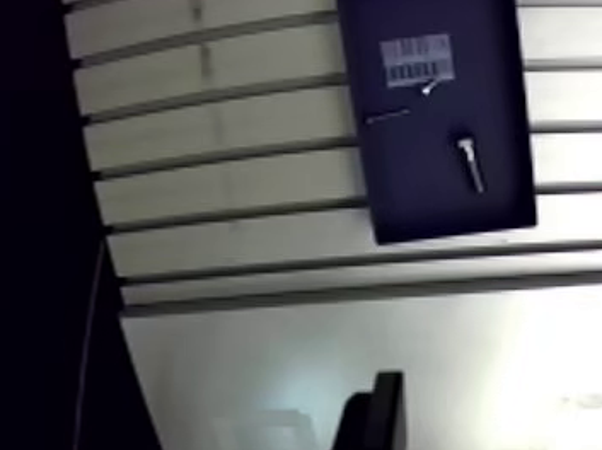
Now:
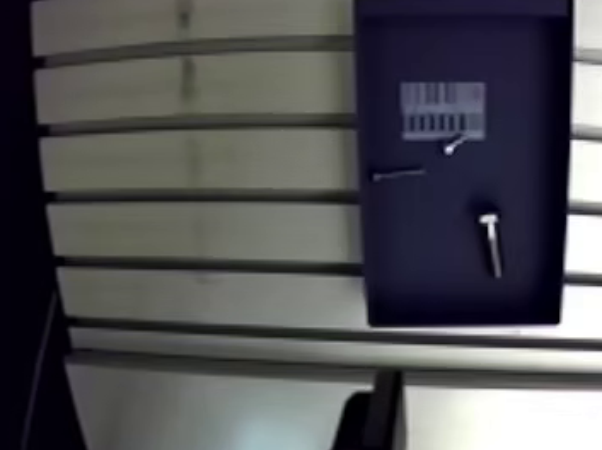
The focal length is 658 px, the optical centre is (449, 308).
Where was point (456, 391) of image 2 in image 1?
[460, 297]
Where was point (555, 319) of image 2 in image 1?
[533, 223]
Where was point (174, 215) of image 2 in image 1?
[205, 175]
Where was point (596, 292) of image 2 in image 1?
[566, 198]
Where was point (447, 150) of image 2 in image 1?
[425, 92]
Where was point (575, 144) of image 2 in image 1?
[528, 75]
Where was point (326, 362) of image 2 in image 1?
[348, 286]
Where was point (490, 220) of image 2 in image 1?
[467, 144]
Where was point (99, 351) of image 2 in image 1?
[148, 305]
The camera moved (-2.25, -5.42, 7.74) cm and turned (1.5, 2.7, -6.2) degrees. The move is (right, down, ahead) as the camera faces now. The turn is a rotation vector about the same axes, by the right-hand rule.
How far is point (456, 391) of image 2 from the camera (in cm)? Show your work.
Match in image 1: (460, 297)
Lens distortion: small
Corrected for the turn = (460, 297) rotated by (-1.5, -2.7, 6.2) degrees = (429, 314)
Parallax in y = 314 − 391 = -77 px
Pixels from centre = 314 − 308 = 6 px
Depth = (focal length × move down − pixels from centre × move ahead) ÷ parallax = (658 × (-5.42) − 6 × 7.74) ÷ (-77) = (-3566.36 − 46.44) ÷ (-77) = -3612.8 ÷ (-77) = 46.9 cm
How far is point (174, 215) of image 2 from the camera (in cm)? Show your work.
Match in image 1: (205, 175)
Lens distortion: too large to triangulate
Estimated depth ≈ 41.9 cm
